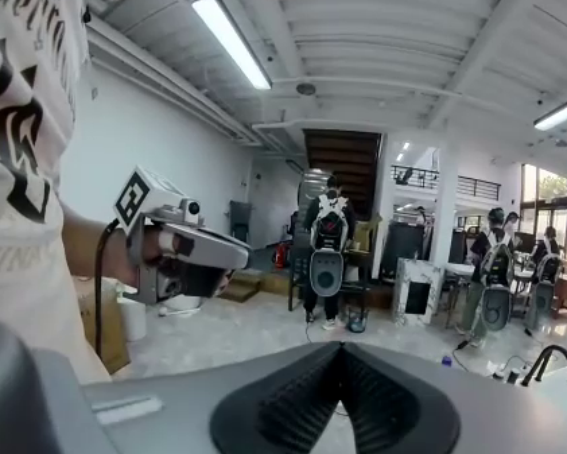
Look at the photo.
How much distance separates the camera from pixel (341, 245)?
A) 194 centimeters
B) 108 centimeters
Answer: A)
Tell me how far into the scene pixel (261, 228) sits, measured from the camera.
A) 3139 centimeters
B) 1740 centimeters
C) 535 centimeters
D) 965 centimeters
Answer: C)
how far past pixel (411, 123) is pixel (385, 148), depth-wise
A) 66 centimeters
B) 40 centimeters
Answer: B)
How far away does pixel (451, 337) sit from the point where this was shot?
A) 765 centimeters
B) 161 centimeters
C) 74 centimeters
D) 351 centimeters
Answer: B)
What distance separates pixel (399, 346) from the camera?
A) 163 centimeters
B) 106 centimeters
C) 250 centimeters
Answer: A)
